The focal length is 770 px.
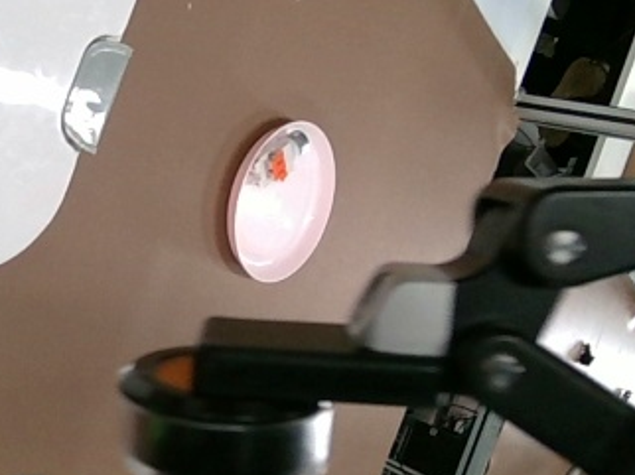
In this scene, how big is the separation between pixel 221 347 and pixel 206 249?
25.34 inches

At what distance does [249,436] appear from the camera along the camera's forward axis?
0.134 meters

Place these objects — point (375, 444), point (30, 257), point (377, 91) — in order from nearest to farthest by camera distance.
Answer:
point (30, 257) → point (377, 91) → point (375, 444)

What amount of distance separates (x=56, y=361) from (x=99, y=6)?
0.354 m

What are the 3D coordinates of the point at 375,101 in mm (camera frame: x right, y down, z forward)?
(71, -172, 990)

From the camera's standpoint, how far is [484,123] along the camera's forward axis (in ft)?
4.304

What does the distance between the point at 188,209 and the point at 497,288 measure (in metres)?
0.619

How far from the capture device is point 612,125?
1346mm

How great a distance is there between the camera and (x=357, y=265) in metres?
1.064

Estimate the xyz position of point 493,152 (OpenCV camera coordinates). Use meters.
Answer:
(0.301, -0.146, 1.382)

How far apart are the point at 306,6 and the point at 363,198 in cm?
29.7

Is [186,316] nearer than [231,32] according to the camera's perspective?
No

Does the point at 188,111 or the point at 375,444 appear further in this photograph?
the point at 375,444

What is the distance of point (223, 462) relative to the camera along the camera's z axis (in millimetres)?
133

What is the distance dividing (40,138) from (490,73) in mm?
1004

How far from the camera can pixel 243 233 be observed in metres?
0.813

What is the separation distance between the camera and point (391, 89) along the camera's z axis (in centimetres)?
101.6

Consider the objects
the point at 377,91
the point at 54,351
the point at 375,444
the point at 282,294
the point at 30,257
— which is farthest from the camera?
the point at 375,444

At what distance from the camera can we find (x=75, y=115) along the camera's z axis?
40.2cm

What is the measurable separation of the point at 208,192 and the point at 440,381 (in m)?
0.633

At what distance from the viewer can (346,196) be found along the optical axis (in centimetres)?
98.9

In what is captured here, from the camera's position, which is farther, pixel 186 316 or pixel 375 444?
pixel 375 444

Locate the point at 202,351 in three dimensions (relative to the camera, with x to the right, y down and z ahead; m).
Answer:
(-0.022, 0.022, 0.142)
